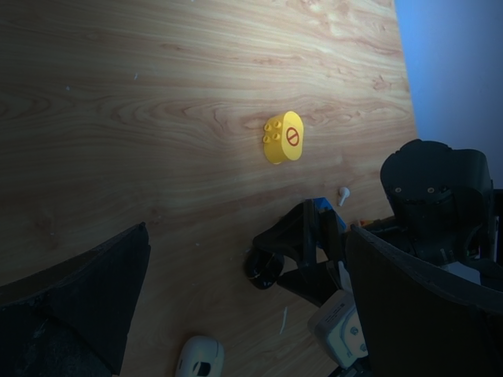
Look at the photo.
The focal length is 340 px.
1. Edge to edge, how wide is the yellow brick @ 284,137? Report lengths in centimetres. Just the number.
5.2
